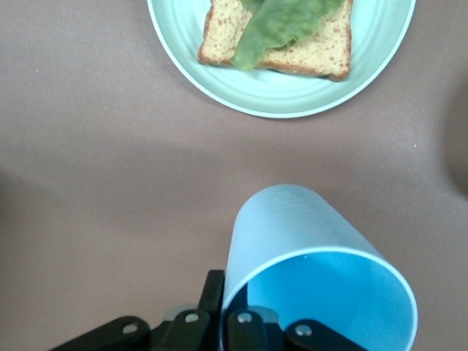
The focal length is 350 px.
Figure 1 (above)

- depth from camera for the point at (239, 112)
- I'd estimate 294 mm.
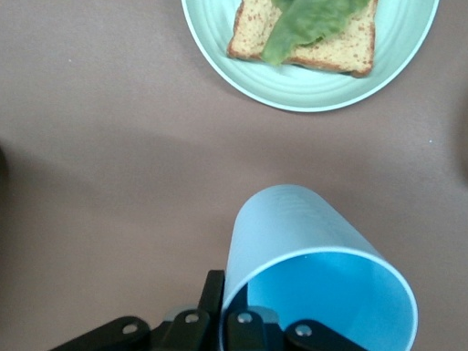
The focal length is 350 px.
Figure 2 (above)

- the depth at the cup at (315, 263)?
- Its depth is about 209 mm.
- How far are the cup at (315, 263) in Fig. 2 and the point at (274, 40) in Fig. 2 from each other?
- About 162 mm.
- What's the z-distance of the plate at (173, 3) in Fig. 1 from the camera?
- About 271 mm from the camera.
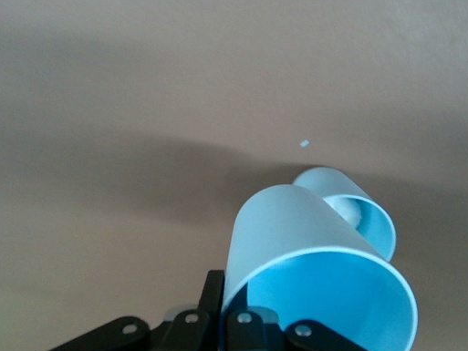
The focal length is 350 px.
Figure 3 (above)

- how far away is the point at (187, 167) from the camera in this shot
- The point at (187, 167) sits about 315 mm away.
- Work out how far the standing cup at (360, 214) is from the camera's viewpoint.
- I'd estimate 283 mm.
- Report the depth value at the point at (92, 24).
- It's 277 mm away.
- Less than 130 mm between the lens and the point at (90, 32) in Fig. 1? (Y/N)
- N
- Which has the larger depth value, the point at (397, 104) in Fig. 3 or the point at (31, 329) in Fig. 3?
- The point at (31, 329) in Fig. 3, by depth.
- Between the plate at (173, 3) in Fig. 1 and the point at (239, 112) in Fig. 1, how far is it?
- About 98 mm.
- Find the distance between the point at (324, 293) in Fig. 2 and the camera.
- The depth is 189 mm.
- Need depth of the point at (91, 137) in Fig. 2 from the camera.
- Approximately 315 mm.
